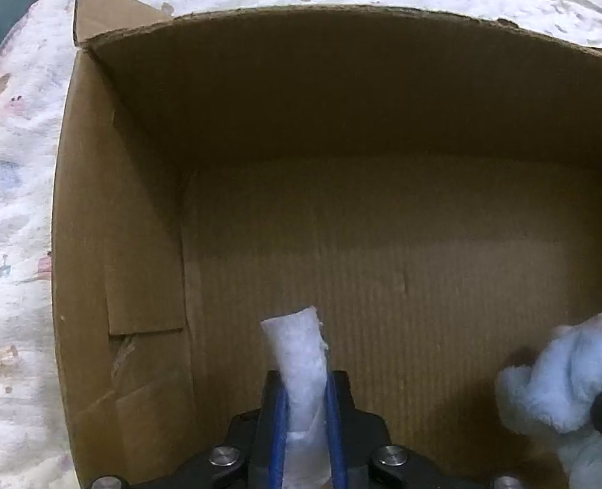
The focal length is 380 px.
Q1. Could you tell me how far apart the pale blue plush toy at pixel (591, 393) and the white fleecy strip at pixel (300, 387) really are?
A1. The estimated distance from the white fleecy strip at pixel (300, 387) to the pale blue plush toy at pixel (591, 393) is 11.5 centimeters.

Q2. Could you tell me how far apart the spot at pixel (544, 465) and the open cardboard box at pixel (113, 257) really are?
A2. The estimated distance from the open cardboard box at pixel (113, 257) to the spot at pixel (544, 465) is 23.3 centimeters.

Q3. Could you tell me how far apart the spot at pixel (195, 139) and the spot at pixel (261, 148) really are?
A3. The estimated distance from the spot at pixel (261, 148) to the spot at pixel (195, 139) is 3.2 centimeters.

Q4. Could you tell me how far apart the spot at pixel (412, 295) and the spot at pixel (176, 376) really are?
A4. The estimated distance from the spot at pixel (176, 376) to the spot at pixel (412, 295) is 11.5 centimeters.

